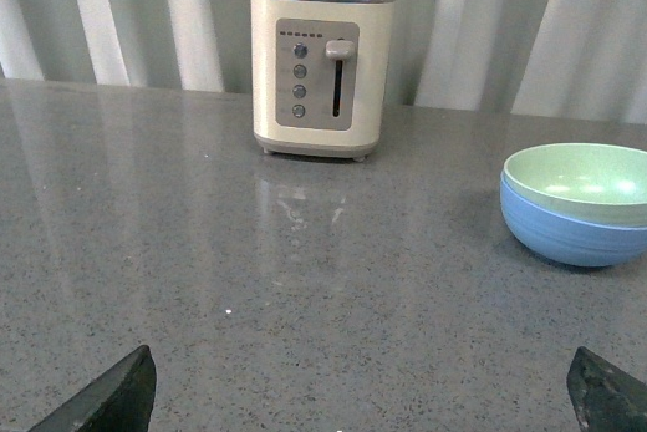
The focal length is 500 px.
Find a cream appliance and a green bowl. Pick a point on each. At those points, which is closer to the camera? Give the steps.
Cream appliance: pixel (320, 25), depth ≈ 49.0 cm
Green bowl: pixel (611, 184), depth ≈ 43.8 cm
Comparison: 43.8 < 49.0
Answer: green bowl
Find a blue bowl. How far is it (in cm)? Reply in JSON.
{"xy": [564, 239], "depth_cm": 37.1}
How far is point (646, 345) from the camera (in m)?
0.329
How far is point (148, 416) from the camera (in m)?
0.097
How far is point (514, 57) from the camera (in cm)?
75.9
